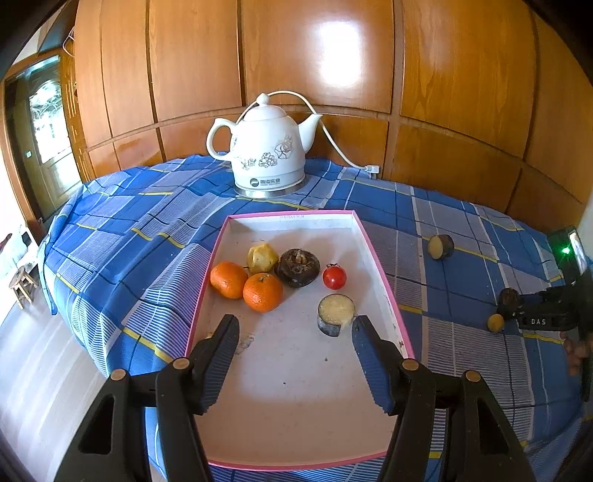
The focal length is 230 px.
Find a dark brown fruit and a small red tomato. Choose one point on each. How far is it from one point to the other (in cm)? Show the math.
Dark brown fruit: at (297, 268), depth ≈ 24.6 cm
Small red tomato: at (334, 277), depth ≈ 23.9 cm
Difference in the image plane ≈ 4.0 cm
Depth difference = 24.6 − 23.9 = 0.7 cm
Total distance = √(difference in the image plane² + depth difference²) = √(4.0² + 0.7²) = 4.1 cm
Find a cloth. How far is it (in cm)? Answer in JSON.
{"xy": [111, 267], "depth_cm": 27.9}
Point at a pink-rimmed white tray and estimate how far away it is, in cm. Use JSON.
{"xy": [381, 274], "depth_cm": 23.0}
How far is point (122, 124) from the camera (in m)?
0.63
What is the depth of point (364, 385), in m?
0.17
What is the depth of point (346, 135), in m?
0.49
